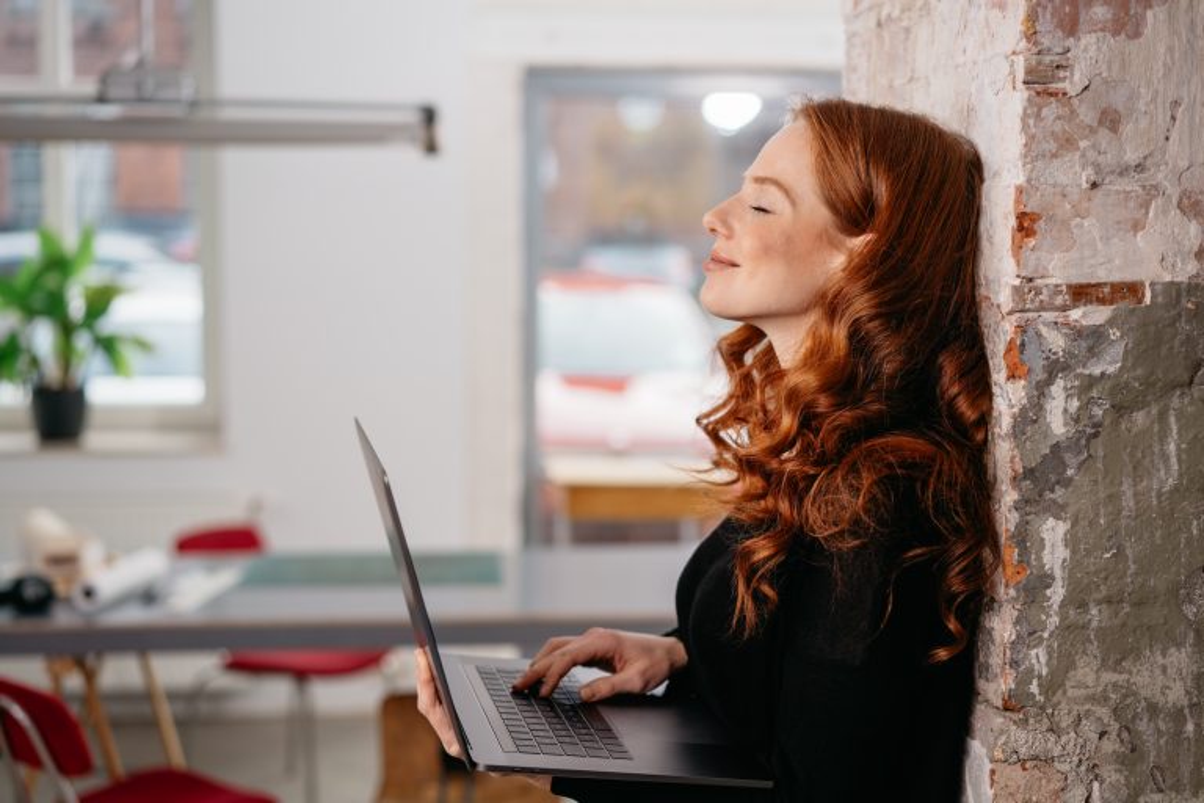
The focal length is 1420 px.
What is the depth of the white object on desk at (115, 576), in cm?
353.7
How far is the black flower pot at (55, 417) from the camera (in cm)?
512.1
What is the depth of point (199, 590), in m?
3.695
